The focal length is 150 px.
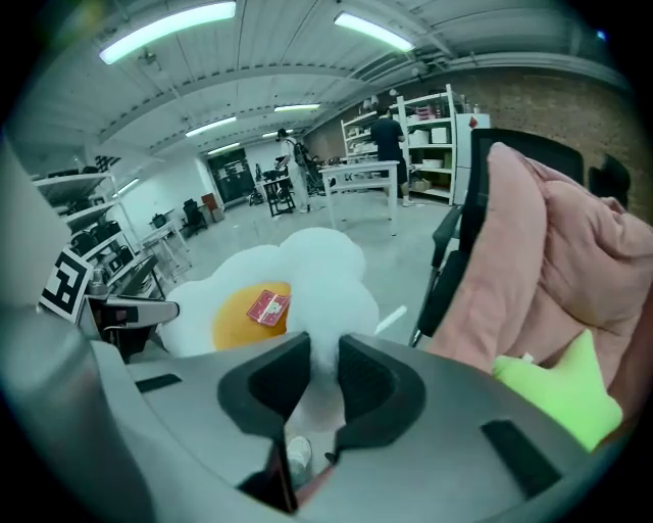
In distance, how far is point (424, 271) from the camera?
3.679ft

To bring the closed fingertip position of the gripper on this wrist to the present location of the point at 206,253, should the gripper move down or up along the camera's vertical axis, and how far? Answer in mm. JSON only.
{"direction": "up", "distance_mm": 124}

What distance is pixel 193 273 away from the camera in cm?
183.0

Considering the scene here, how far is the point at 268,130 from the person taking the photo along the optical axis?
4827 millimetres

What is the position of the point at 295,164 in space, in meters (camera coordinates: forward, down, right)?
(2.608, -1.741, -0.591)

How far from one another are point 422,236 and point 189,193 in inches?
253.59

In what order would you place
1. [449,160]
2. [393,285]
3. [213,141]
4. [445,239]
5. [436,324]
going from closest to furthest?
[445,239] → [436,324] → [393,285] → [449,160] → [213,141]

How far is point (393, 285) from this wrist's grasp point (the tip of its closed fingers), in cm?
110.0

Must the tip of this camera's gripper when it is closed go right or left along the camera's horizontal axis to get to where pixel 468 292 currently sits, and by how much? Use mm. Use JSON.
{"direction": "right", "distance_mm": 182}

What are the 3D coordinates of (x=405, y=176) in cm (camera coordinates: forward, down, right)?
(218.5, -133.2, 128.2)

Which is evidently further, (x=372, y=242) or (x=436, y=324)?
(x=372, y=242)

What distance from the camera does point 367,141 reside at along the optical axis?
3319 mm

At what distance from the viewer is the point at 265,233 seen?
2.489 meters

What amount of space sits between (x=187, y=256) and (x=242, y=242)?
4.519ft

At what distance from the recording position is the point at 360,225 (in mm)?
2058

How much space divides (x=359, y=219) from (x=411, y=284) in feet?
4.678

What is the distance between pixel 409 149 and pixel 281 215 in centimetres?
308.2

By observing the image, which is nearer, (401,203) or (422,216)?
(422,216)

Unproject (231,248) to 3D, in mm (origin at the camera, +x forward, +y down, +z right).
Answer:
(2254, -147, -1545)

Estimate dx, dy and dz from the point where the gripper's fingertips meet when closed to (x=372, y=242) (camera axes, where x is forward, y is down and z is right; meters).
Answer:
(1.513, -0.218, 0.503)

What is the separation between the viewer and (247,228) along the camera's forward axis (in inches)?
117.36

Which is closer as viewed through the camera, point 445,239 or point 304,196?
point 445,239

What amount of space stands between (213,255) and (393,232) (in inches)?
104.31

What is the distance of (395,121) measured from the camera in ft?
5.476

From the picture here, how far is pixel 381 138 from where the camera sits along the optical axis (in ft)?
6.071

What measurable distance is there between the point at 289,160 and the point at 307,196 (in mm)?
782

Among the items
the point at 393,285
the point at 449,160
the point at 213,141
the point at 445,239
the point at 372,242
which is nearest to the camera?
the point at 445,239
